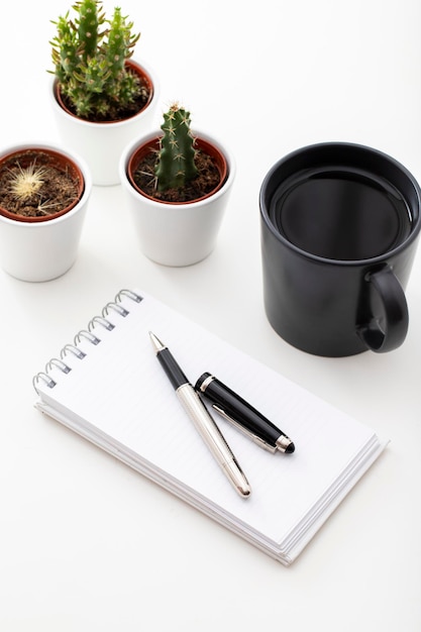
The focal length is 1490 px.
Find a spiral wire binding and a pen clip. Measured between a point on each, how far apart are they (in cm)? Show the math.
Spiral wire binding: at (87, 336), depth ~ 85.6 cm
Pen clip: at (245, 430), depth ~ 81.6 cm
Gap across the image ~ 10.4 cm
Depth gap = 85.6 - 81.6 = 4.0 cm
Distance = sqrt(gap across the image**2 + depth gap**2) = sqrt(10.4**2 + 4.0**2) = 11.1 cm
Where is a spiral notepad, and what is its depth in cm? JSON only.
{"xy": [170, 441], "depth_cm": 81.6}
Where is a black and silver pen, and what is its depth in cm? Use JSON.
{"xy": [202, 418], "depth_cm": 81.5}
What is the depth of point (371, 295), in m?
0.804
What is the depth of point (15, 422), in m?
0.835
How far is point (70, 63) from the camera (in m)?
0.892
